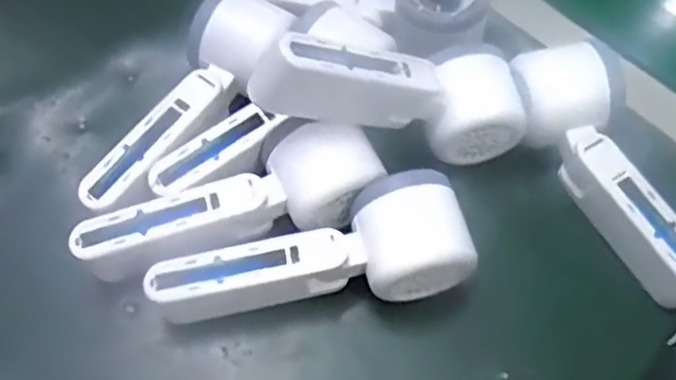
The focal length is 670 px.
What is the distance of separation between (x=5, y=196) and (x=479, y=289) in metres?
0.27

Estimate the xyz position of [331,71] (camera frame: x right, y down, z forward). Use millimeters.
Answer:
(-3, -57, 324)

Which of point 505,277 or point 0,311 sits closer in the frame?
point 0,311

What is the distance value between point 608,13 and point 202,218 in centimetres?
70.4

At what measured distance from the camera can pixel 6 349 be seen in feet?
1.12

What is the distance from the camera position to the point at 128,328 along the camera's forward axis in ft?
1.18

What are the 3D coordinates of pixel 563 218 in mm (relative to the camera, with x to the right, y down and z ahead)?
(135, 17, 403)

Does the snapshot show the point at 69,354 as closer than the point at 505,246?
Yes

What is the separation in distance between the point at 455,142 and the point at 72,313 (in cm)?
22.8

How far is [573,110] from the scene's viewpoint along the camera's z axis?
38.5cm

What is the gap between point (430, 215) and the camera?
0.35 m

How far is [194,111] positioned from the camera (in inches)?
14.80

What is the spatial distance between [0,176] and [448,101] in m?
0.26

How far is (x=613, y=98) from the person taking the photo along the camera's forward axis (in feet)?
1.26

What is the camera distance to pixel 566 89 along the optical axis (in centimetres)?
38.3

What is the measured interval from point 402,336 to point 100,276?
167 millimetres

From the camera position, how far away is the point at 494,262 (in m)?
0.39

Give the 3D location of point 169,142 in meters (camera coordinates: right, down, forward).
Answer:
(-0.092, -0.026, 0.369)

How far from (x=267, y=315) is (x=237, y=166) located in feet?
0.28

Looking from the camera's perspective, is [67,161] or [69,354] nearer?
[69,354]

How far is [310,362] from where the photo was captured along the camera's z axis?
35.5 centimetres
